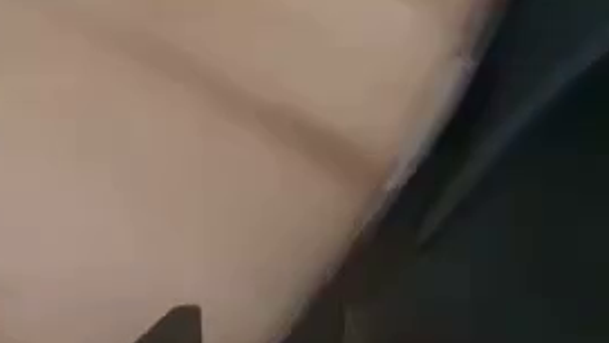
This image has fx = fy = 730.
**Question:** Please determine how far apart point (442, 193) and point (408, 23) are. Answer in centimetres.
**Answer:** 5.5 cm

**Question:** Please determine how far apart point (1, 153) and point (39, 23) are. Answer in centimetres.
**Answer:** 3.7 cm

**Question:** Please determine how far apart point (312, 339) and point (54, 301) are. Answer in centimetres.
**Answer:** 6.4 cm

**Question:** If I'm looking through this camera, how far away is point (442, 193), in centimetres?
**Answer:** 18.4 cm

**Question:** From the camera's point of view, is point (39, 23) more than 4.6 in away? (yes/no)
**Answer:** yes

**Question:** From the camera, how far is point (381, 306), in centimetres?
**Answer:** 17.8 cm

